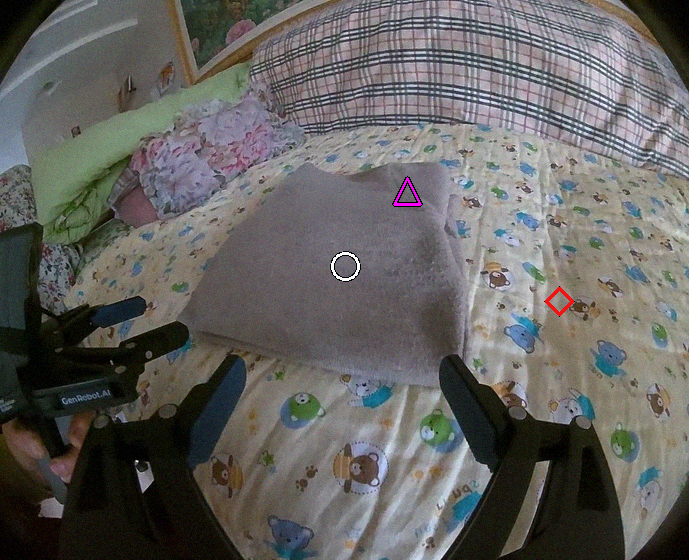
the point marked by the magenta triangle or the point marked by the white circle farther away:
The point marked by the magenta triangle.
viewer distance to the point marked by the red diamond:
6.7 inches.
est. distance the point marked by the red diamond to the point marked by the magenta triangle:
6.7 inches.
